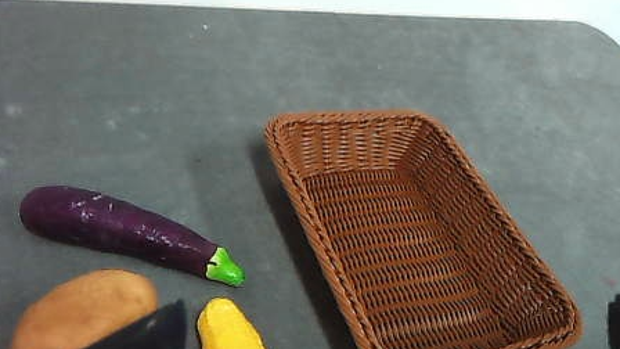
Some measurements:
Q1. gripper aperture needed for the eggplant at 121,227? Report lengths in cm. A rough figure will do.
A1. 4 cm

